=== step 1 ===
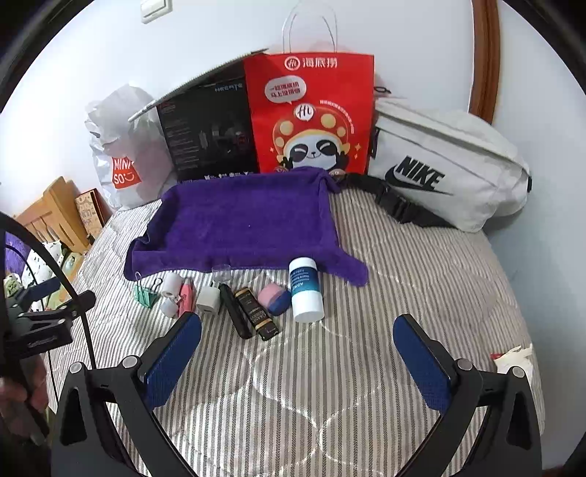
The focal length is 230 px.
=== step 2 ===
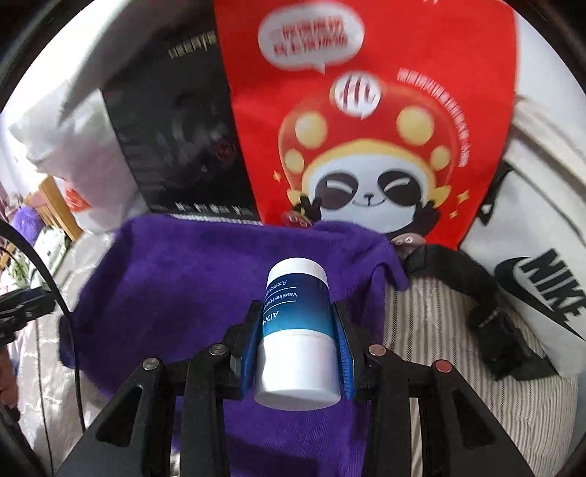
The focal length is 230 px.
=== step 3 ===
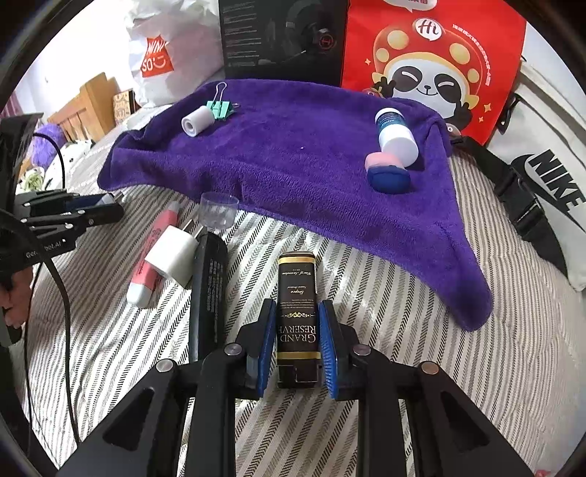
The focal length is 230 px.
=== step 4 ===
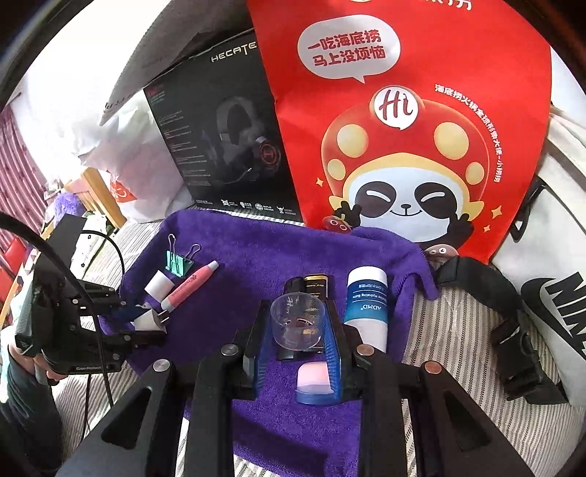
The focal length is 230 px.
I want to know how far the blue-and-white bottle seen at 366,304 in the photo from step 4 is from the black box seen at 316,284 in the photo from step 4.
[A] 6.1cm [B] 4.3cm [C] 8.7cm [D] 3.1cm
A
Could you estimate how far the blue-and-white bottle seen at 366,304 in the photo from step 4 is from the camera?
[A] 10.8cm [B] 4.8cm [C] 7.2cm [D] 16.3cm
D
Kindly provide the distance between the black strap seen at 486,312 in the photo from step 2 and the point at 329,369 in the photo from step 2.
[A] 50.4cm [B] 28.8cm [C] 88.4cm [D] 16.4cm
D
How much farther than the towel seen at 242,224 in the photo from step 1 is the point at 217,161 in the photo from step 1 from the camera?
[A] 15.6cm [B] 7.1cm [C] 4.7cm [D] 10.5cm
B
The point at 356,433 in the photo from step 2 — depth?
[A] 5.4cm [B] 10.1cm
B
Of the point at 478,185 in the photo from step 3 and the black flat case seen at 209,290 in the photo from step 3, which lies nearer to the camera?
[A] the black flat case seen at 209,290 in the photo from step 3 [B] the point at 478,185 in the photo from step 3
A
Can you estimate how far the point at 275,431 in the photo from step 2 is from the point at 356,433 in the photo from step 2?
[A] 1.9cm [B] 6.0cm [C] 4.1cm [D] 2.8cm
B
